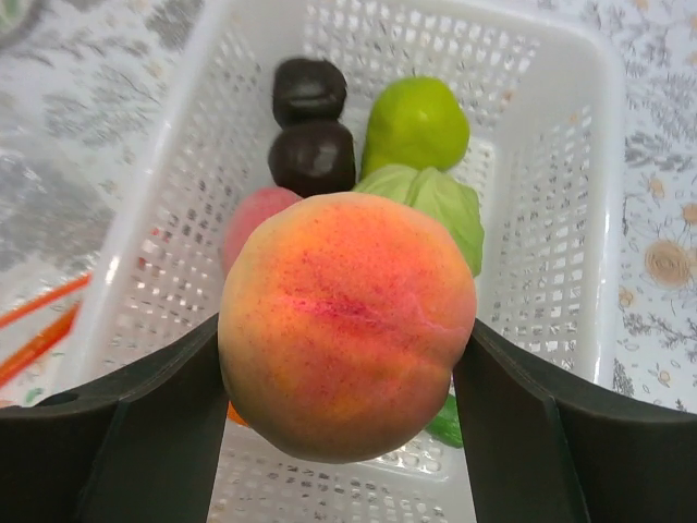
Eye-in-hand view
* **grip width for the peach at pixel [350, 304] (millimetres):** 63
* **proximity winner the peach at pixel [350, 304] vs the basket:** peach
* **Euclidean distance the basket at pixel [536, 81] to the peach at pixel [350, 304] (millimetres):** 281
